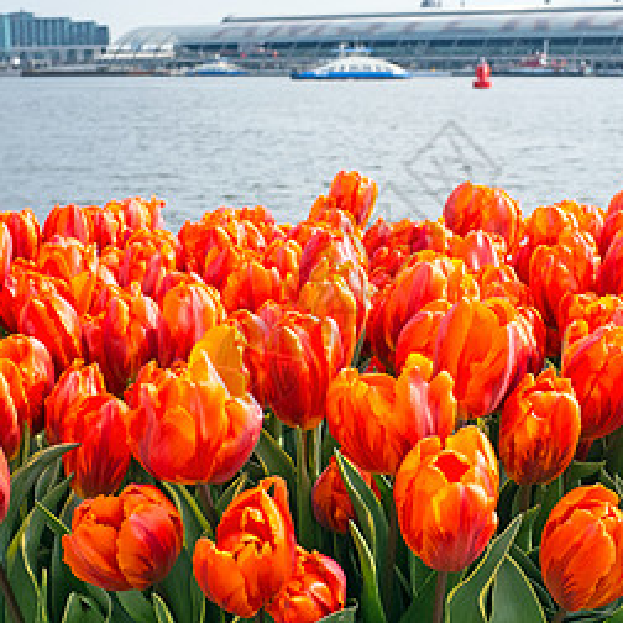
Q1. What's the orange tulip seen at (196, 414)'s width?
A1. 0.057 metres

